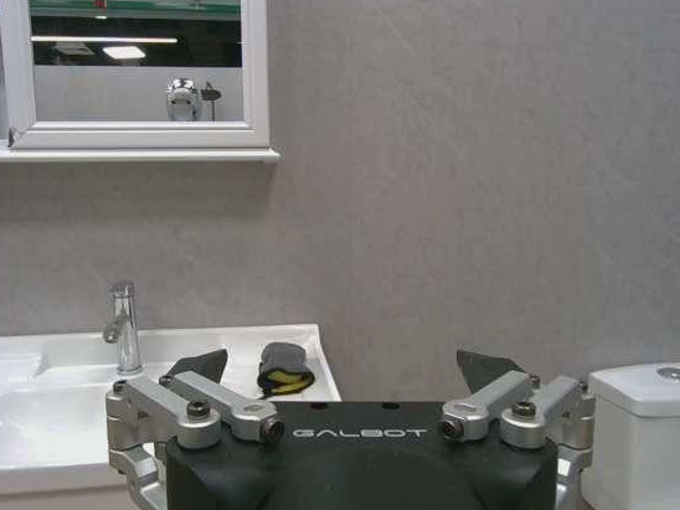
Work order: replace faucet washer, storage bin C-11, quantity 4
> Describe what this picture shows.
A robot gripper is held open in a bathroom with a grey wall, facing the space between a white washbasin and a toilet.
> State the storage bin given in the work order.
The storage bin is C-11.
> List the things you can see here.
A sink with a faucet, a mirrored cabinet, a grey and yellow cloth-like item, part of a toilet and a black and silver gripper are in view.
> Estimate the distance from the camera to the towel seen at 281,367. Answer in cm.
90.1
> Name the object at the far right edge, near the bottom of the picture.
It is a white toilet tank with a round button on its lid.
